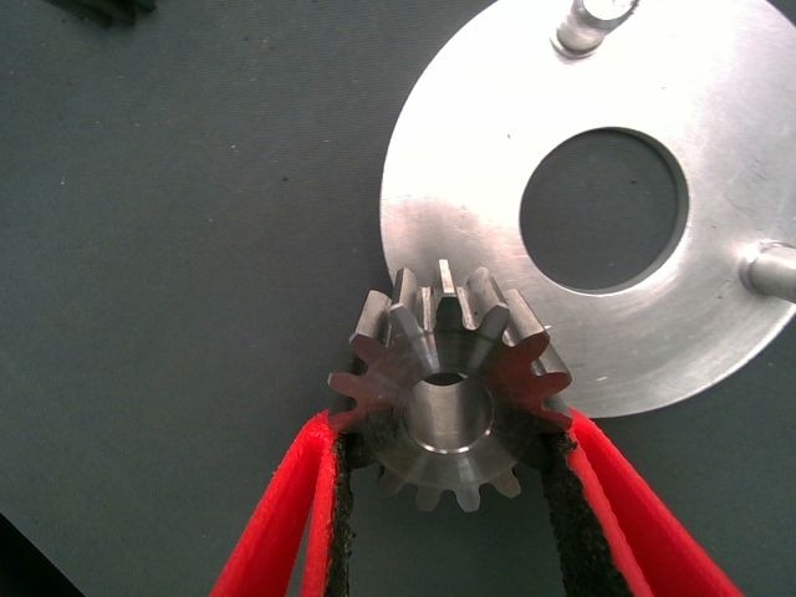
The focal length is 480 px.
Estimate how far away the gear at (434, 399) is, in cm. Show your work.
Actual size ≈ 3.6 cm
Edge pixels: (369, 449), (538, 321)
Size in the image = √((538 − 369)² + (449 − 321)²) = 212 px
Distance from the camera = focal length × actual size / size in the image = 480 × 3.6 / 212 = 8.2 cm
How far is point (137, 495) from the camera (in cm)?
18.9
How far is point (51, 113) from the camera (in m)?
0.16
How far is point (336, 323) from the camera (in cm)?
16.4
